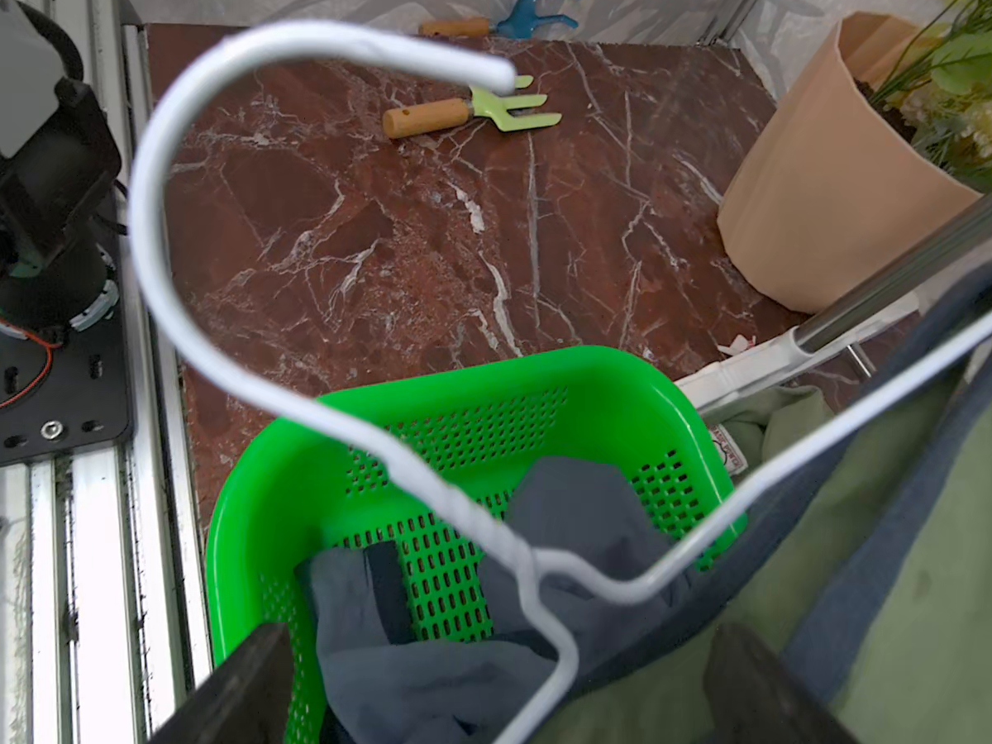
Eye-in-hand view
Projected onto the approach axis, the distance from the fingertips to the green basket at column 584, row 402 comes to 23.2 centimeters.
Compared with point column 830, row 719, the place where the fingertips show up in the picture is higher.
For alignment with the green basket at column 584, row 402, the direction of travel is right.
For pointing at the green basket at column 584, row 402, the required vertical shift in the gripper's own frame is down.
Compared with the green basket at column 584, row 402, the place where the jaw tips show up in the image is lower.
